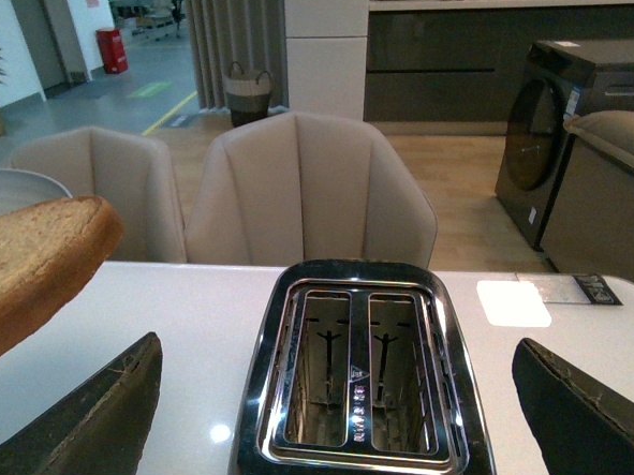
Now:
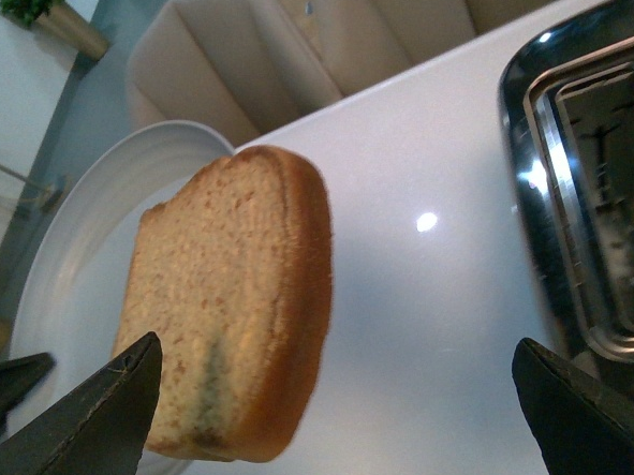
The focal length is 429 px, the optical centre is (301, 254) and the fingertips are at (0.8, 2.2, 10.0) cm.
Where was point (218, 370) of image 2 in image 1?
out of view
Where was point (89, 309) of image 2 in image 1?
out of view
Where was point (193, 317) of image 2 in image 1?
out of view
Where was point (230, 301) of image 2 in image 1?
[11, 263]
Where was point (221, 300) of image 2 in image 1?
[4, 263]
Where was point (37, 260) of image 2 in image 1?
out of view
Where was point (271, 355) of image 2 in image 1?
[24, 283]
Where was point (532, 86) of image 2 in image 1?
[295, 283]
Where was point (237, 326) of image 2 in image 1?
[7, 273]
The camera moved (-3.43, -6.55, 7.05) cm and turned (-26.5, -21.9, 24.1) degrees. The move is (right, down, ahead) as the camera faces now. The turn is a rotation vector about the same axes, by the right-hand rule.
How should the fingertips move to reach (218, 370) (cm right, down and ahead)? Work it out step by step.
Match in image 1: out of view, so can't triangulate
Depth ≈ 12.5 cm
Right of the camera = (x − centre x) × depth / focal length = (218 − 301) × 12.5 / 429 = -2.4 cm
Down from the camera = (y − centre y) × depth / focal length = (370 − 254) × 12.5 / 429 = 3.4 cm
Offset = (right, down, depth) − fingertips = (-2.4, 3.4, 12.5) − (0.8, 2.2, 10.0) = (-3.2, 1.2, 2.5) cm
Would the fingertips close on that exact spot? no
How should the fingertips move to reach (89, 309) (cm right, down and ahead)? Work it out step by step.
Match in image 1: out of view, so can't triangulate
Depth ≈ 27.9 cm
Right of the camera = (x − centre x) × depth / focal length = (89 − 301) × 27.9 / 429 = -13.8 cm
Down from the camera = (y − centre y) × depth / focal length = (309 − 254) × 27.9 / 429 = 3.6 cm
Offset = (right, down, depth) − fingertips = (-13.8, 3.6, 27.9) − (0.8, 2.2, 10.0) = (-14.6, 1.4, 17.9) cm
Would the fingertips close on that exact spot? no
